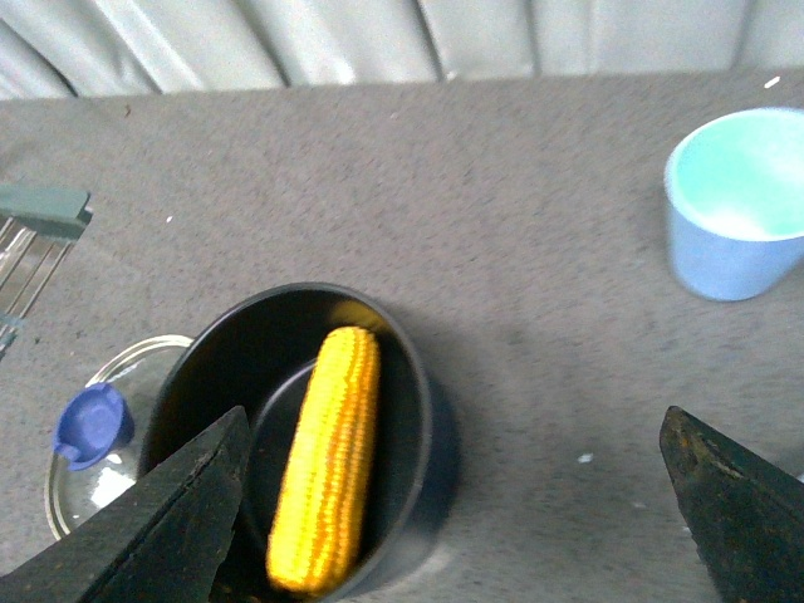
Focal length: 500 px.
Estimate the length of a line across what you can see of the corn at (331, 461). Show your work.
Actual span ≈ 4.8 cm
Edge pixels: (290, 454), (369, 468)
Span in the image = √((369 − 290)² + (468 − 454)²) = 80 px
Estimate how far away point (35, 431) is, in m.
0.448
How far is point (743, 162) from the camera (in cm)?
25.8
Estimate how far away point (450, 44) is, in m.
0.425
